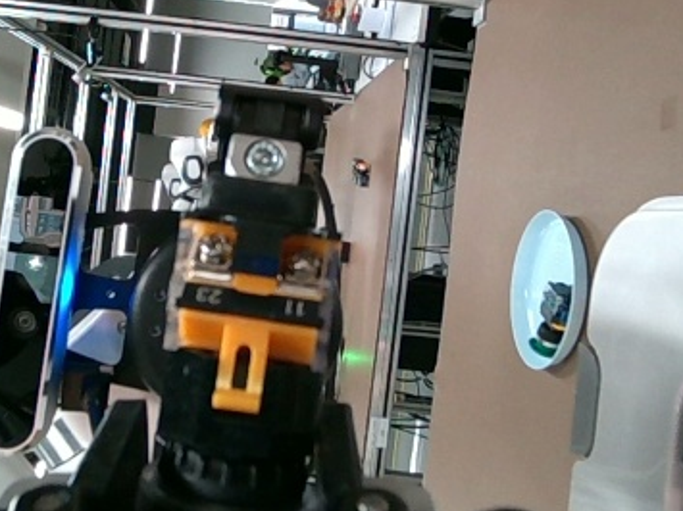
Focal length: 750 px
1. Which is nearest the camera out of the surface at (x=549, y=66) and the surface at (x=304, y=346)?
The surface at (x=304, y=346) is closest.
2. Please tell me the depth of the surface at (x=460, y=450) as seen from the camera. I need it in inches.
Its depth is about 47.8 inches.
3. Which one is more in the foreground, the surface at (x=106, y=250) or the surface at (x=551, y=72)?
The surface at (x=106, y=250) is nearer.
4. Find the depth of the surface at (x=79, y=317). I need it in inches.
Around 12.0 inches.
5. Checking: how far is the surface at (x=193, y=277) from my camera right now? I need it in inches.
Somewhere near 5.4 inches.
